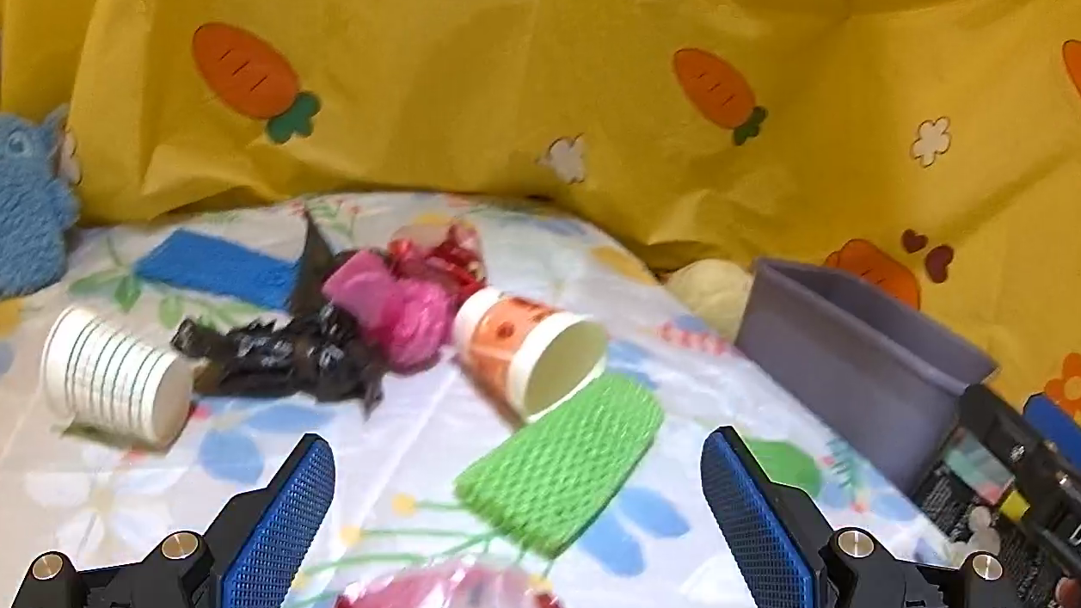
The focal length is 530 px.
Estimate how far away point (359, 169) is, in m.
0.534
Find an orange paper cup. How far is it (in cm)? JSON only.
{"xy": [530, 348], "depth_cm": 28.4}
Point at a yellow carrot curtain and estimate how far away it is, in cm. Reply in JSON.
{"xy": [525, 13], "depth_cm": 42.0}
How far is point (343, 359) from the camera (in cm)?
29.2
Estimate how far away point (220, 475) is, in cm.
22.8
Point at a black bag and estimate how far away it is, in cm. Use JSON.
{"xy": [285, 348], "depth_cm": 28.9}
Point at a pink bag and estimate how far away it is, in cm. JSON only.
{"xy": [405, 305], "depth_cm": 31.5}
